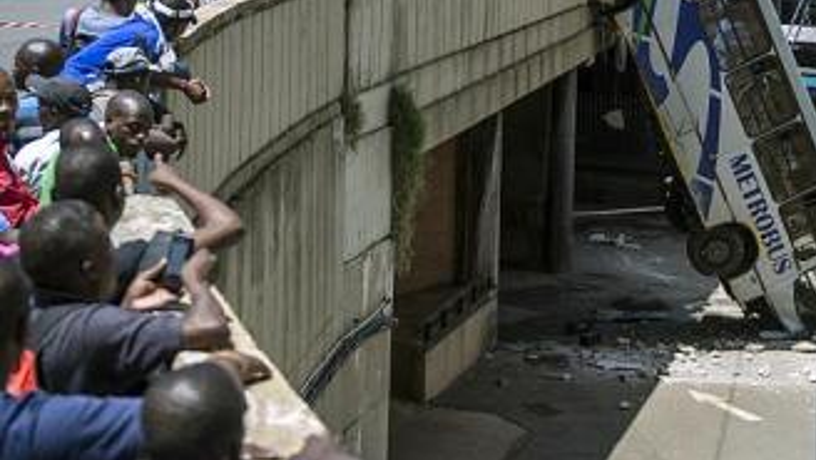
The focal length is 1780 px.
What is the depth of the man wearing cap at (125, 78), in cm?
800.0
